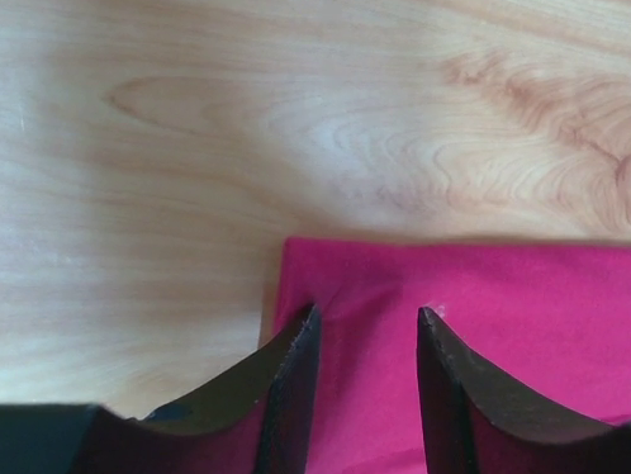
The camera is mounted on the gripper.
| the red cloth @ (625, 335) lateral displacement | 12.2 centimeters right |
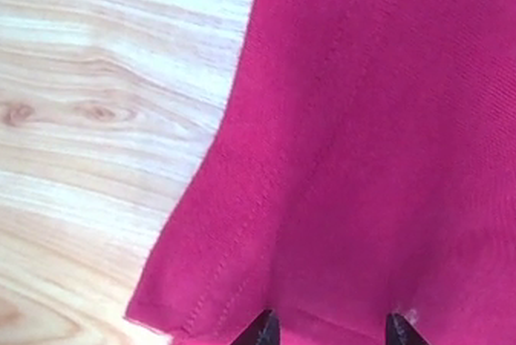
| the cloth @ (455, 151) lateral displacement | 2.7 centimeters right |
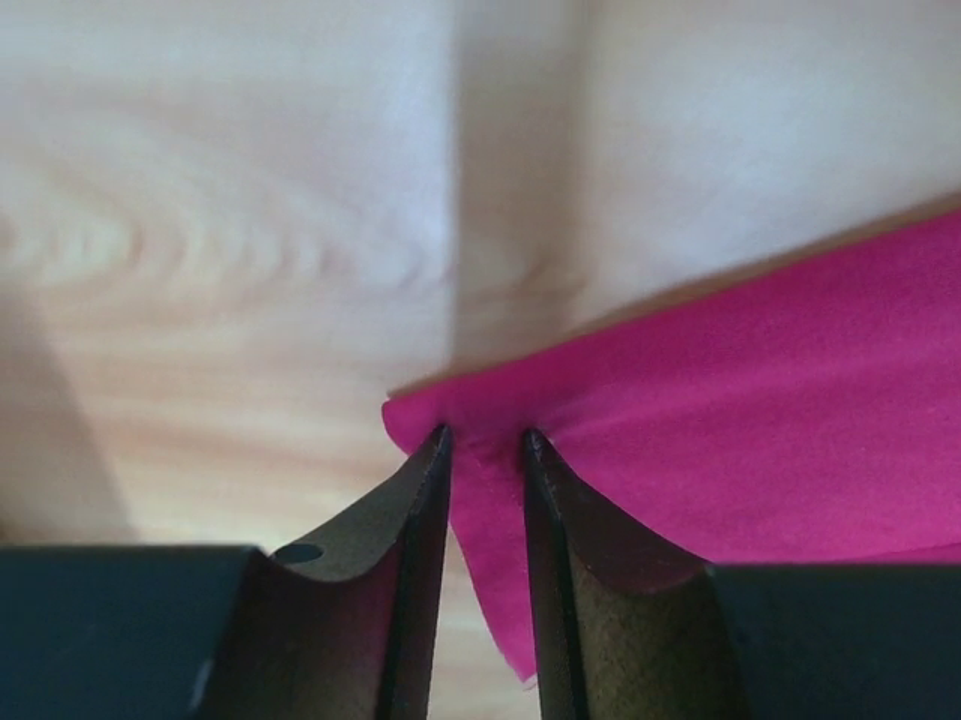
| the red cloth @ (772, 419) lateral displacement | 6.4 centimeters right |
